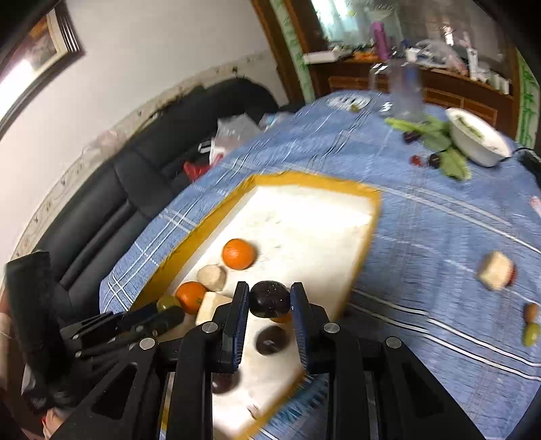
### distance from camera to the surface at (201, 109), in cm?
93.5 cm

### Find out if the surface at (377, 211) is farther than 10 cm from the camera
yep

### How far is the dark plum at (269, 299) from where the picture was taken, in cm?
11.1 cm

### Calculate the distance from the surface at (265, 370) to the dark plum at (269, 299). Use cm.
9.1 cm

### Estimate the camera's range to the surface at (199, 189). Use cm.
36.1 cm

### distance from camera to the surface at (264, 128), in cm?
90.1 cm

### Please give distance of the surface at (199, 189) from the surface at (262, 330). Use cm.
27.7 cm

### At what distance from the camera does the surface at (91, 249) appear, in cm?
73.1 cm

